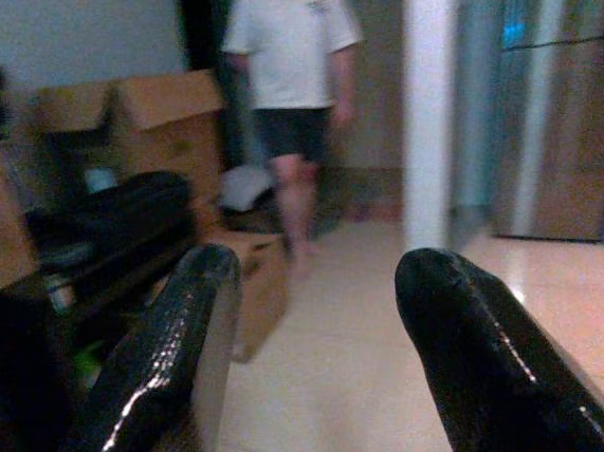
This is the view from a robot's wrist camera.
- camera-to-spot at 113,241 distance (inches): 37.4
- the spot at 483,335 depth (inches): 2.7
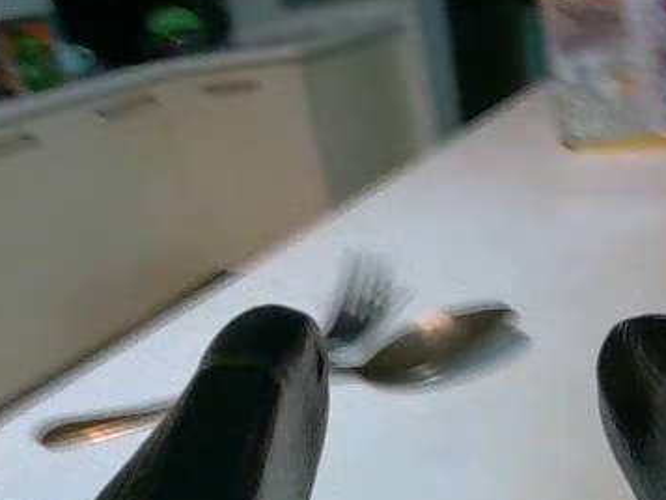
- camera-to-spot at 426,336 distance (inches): 11.5
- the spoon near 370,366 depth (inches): 11.5
